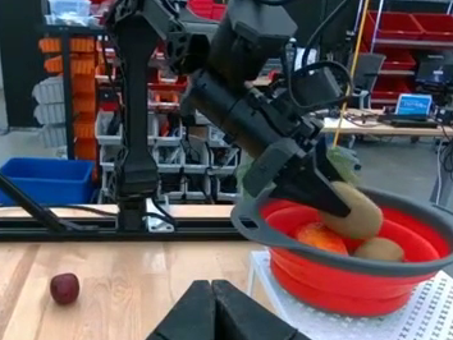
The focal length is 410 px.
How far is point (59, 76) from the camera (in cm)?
270.7
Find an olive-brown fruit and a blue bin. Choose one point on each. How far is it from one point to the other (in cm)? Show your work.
Olive-brown fruit: at (358, 225), depth: about 43.5 cm
Blue bin: at (54, 180), depth: about 243.3 cm
Offset across the image: about 91.2 cm
Depth offset = 243.3 - 43.5 = 199.8 cm
Total distance = sqrt(offset across the image^2 + depth offset^2) = sqrt(91.2^2 + 199.8^2) = 219.6 cm
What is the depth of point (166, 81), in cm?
231.3
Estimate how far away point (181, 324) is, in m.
0.077
